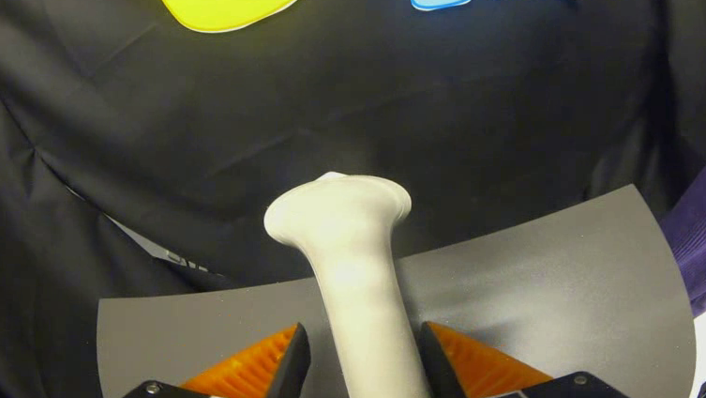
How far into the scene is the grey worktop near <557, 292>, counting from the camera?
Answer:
Approximately 5.9 inches.
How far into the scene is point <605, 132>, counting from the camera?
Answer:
Approximately 23.6 inches.
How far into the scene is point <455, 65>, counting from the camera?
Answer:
Approximately 20.0 inches.
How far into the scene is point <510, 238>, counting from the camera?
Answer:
Approximately 7.1 inches.
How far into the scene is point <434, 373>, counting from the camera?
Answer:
Approximately 4.2 inches.
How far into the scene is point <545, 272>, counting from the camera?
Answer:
Approximately 6.2 inches.
